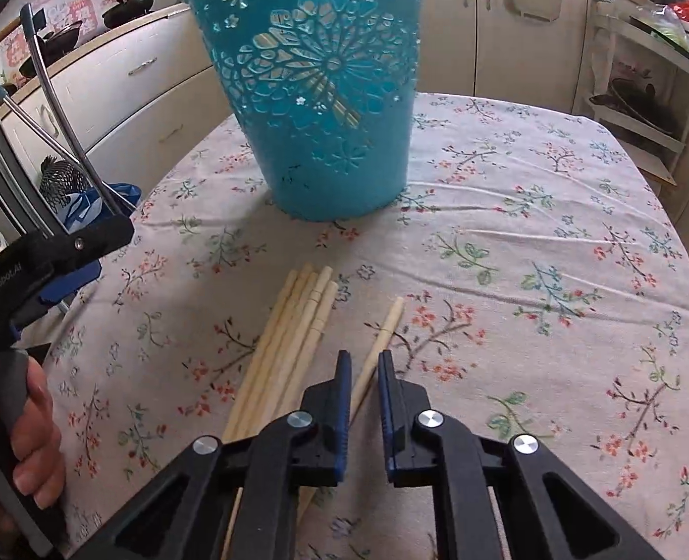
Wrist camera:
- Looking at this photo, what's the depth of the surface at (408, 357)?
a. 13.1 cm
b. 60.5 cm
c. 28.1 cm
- a.
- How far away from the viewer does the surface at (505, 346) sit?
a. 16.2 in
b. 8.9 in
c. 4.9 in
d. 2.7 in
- c.
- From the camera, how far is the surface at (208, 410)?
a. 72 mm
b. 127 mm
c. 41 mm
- b.
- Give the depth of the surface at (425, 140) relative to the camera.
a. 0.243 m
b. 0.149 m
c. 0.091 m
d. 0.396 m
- a.
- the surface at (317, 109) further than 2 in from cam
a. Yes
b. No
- a.
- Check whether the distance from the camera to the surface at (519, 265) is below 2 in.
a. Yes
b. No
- b.
